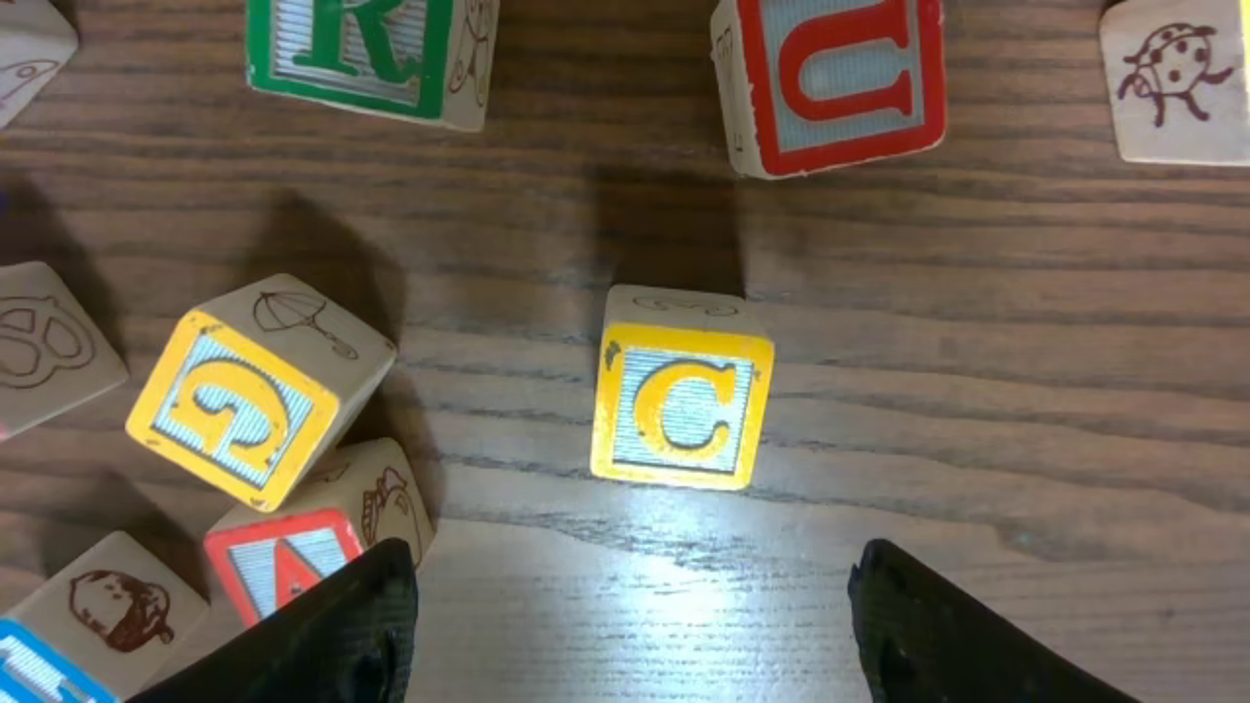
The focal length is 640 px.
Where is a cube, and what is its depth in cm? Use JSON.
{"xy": [270, 368], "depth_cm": 11.0}
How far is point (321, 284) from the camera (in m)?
0.136
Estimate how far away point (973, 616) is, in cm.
6.9
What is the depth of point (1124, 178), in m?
0.129
